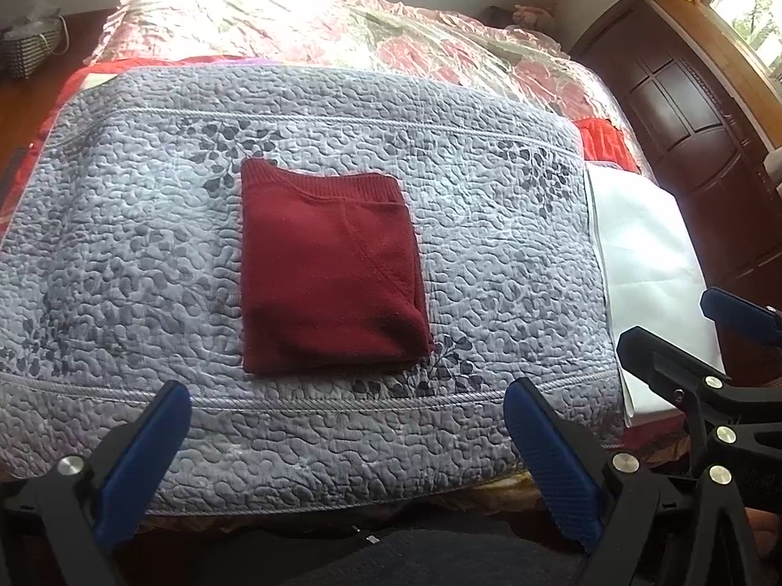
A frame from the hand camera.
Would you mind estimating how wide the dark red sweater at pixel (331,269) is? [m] 0.259 m
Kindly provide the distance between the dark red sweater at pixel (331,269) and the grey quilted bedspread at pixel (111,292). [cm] 31.1 cm
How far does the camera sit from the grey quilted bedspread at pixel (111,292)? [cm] 46.3 cm
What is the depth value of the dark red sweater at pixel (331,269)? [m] 0.552 m
